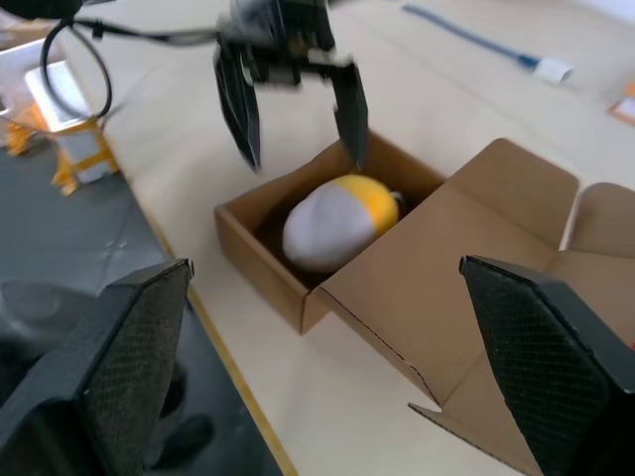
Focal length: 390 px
The z-distance from the camera to point (168,340) is 87 millimeters.
The z-distance from the camera to point (374,248) is 242 millimeters.
The z-distance from the camera to point (624,136) is 435 millimeters.
The z-distance from the camera to point (334,236) is 260 millimeters.
